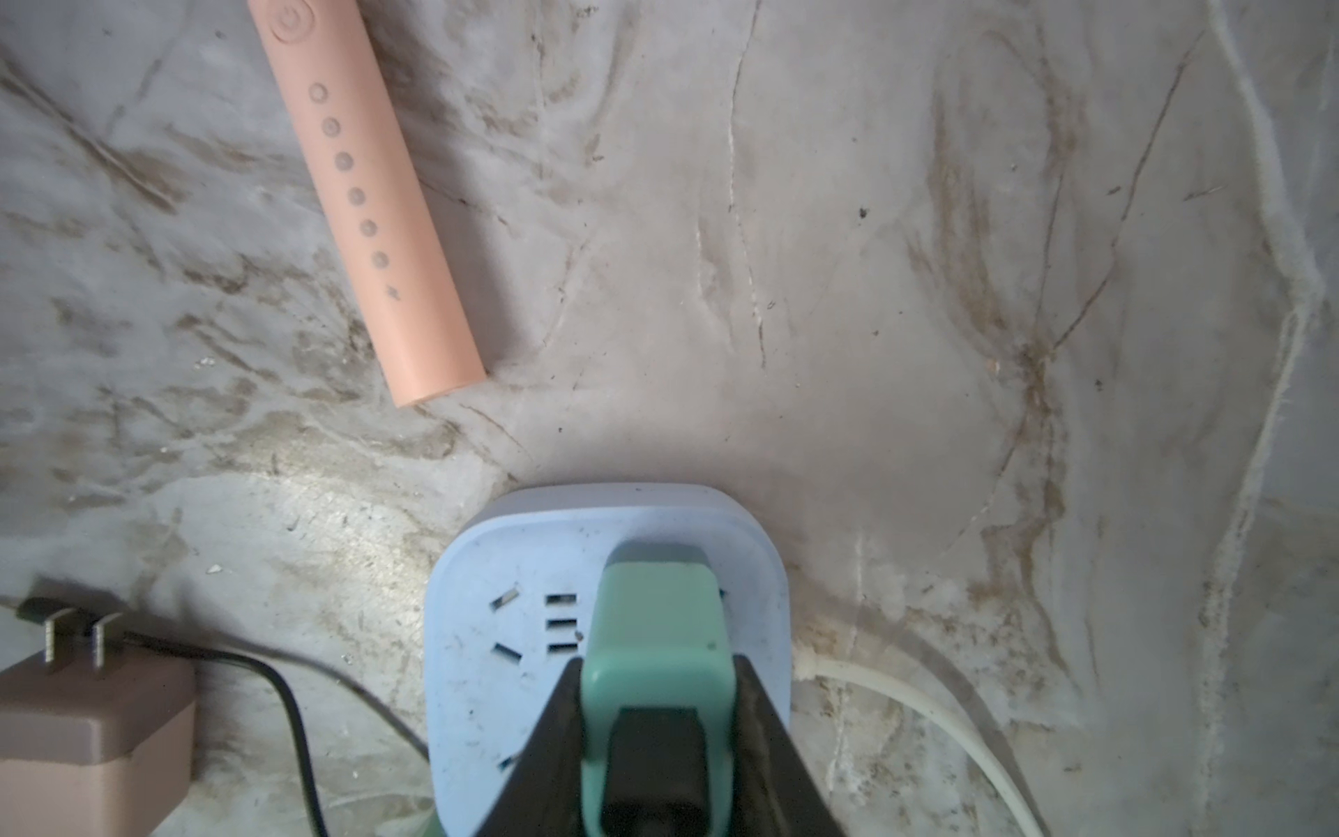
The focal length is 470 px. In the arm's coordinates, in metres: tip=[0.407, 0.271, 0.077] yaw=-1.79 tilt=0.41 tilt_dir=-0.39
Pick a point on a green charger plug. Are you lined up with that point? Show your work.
Green charger plug: pixel (660, 637)
Going straight down, the gripper lands at: (649, 573)
Error right in the picture ~ -0.001 m
Error up in the picture ~ 0.015 m (as if seen from straight overhead; perspective puts the point's pixel below the landing spot)
Picture right, in the arm's axes = (cos(yaw), sin(yaw)) = (cos(-1.79), sin(-1.79)) = (-0.217, -0.976)
Picture up, in the arm's axes = (-sin(yaw), cos(yaw)) = (0.976, -0.217)
Move = error right * picture right + error up * picture up = -0.001 * (-0.217, -0.976) + 0.015 * (0.976, -0.217) = (0.015, -0.002) m
Target = tip + move = (0.407, 0.271) + (0.015, -0.002) = (0.422, 0.269) m
Length of the move = sqrt(0.015**2 + (-0.002)**2) = 0.015 m
Lined up (within 0.02 m)? 0.015 < 0.02, so yes
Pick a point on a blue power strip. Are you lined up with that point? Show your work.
Blue power strip: pixel (499, 653)
Going straight down, the gripper lands at: (649, 573)
Error right in the picture ~ -0.040 m
Error up in the picture ~ -0.008 m
Picture right, in the arm's axes = (cos(yaw), sin(yaw)) = (cos(-1.79), sin(-1.79)) = (-0.217, -0.976)
Picture up, in the arm's axes = (-sin(yaw), cos(yaw)) = (0.976, -0.217)
Move = error right * picture right + error up * picture up = -0.040 * (-0.217, -0.976) + (-0.008) * (0.976, -0.217) = (0.001, 0.041) m
Target = tip + move = (0.407, 0.271) + (0.001, 0.041) = (0.408, 0.312) m
Length of the move = sqrt(0.001**2 + 0.041**2) = 0.041 m
Lined up (within 0.02 m)? 0.041 >= 0.02, so no
